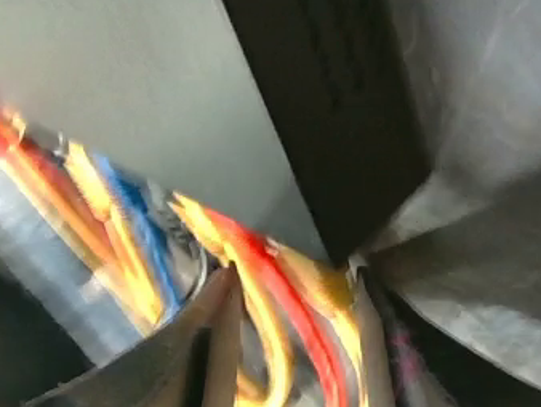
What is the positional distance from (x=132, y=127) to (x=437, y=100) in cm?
6.8

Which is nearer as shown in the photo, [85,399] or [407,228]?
[85,399]

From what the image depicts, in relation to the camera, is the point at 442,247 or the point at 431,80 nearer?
the point at 431,80

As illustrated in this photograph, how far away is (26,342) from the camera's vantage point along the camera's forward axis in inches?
35.77

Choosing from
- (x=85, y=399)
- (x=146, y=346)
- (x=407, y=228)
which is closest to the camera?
(x=85, y=399)

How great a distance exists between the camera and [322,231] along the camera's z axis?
9.5 cm

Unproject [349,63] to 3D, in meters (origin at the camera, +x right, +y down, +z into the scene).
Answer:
(0.011, -0.020, 0.088)

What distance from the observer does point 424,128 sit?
9.9 centimetres

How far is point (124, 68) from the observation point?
4.56 inches

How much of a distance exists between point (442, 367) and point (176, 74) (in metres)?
0.059

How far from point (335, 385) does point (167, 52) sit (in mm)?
125

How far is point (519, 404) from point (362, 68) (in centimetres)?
4.9

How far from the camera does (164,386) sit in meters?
0.082

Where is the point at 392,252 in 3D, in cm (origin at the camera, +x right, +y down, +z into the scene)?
(2.6, 1.0, 13.3)

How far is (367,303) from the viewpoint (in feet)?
0.424

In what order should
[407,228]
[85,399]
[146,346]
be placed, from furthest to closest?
1. [407,228]
2. [146,346]
3. [85,399]

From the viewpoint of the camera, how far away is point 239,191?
0.109 meters

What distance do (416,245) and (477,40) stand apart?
0.053 m

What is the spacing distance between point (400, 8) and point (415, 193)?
0.032 m

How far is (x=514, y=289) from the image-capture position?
0.109m

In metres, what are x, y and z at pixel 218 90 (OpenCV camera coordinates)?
(-0.007, -0.016, 0.091)

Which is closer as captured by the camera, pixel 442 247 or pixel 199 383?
pixel 199 383

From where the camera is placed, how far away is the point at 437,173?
0.104 m
